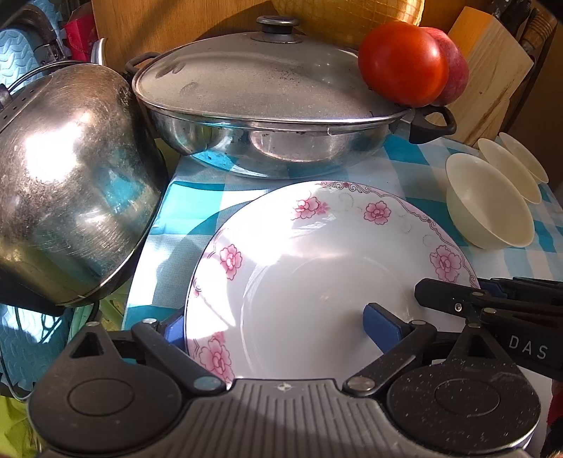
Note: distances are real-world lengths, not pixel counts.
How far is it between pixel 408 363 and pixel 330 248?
117 mm

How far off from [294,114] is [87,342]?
0.152 m

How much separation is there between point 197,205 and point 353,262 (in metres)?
0.127

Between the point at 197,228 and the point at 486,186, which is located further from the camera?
the point at 486,186

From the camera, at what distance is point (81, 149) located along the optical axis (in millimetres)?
132

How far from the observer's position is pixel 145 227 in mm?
210

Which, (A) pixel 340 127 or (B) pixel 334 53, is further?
(B) pixel 334 53

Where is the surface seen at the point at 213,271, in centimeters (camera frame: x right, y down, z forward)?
(-3.8, 1.4, 13.8)

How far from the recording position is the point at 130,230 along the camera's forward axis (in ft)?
0.649

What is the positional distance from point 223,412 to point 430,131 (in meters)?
0.246

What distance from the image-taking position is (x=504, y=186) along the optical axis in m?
0.204

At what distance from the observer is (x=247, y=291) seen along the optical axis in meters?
0.153

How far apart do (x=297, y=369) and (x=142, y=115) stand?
0.759 ft

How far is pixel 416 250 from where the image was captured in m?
0.171

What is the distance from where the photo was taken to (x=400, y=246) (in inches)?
6.94

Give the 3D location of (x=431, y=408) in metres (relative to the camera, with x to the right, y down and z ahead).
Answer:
(0.034, 0.038, 0.044)

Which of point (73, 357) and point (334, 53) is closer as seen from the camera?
point (73, 357)

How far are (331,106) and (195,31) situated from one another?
0.990ft

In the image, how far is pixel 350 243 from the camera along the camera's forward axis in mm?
181

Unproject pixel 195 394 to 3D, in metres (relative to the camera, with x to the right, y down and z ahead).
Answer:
(-0.022, 0.038, 0.056)

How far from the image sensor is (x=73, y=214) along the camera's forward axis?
0.138 metres

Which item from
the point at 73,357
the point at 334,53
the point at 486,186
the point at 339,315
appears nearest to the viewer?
the point at 73,357

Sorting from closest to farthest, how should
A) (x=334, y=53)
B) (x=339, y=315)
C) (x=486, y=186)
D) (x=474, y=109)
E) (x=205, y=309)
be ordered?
(x=205, y=309) < (x=339, y=315) < (x=334, y=53) < (x=486, y=186) < (x=474, y=109)
